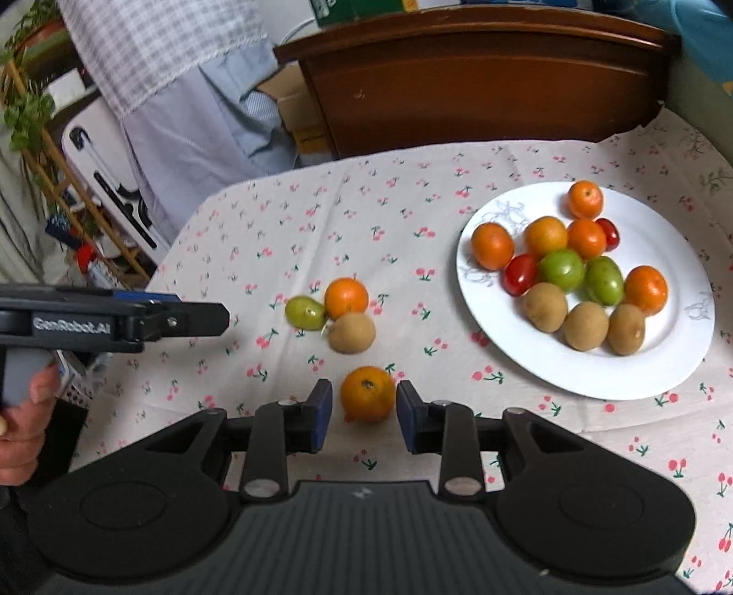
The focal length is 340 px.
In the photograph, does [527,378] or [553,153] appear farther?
[553,153]

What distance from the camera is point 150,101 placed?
0.47 metres

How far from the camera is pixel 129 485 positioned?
0.157ft

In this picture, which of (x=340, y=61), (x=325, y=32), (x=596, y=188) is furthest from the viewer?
(x=340, y=61)

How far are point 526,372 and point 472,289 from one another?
6.4 centimetres

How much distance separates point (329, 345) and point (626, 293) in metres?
0.20

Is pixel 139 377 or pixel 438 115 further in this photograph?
pixel 438 115

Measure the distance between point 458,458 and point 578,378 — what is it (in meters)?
0.13

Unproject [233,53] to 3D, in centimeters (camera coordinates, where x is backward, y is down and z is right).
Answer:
(-48.2, -48.6, -24.6)

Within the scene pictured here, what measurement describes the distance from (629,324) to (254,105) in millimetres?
655

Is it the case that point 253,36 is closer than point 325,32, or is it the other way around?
point 325,32

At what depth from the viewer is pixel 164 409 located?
0.765 feet

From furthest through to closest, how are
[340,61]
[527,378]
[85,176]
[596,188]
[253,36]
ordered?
[85,176] → [253,36] → [340,61] → [596,188] → [527,378]

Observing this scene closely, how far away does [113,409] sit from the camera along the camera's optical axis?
0.806ft

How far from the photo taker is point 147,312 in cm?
13.6

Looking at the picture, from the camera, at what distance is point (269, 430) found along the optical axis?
79mm

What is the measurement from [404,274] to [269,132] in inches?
19.95

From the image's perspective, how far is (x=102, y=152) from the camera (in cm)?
59.5

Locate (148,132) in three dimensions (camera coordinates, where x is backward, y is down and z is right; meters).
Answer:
(-0.517, -0.352, -0.429)

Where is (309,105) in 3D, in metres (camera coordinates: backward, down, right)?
(-0.532, -0.365, -0.097)

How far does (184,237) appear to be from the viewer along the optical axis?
0.40 m

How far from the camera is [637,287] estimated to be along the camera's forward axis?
0.532 ft

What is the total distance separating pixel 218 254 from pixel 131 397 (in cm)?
17.8
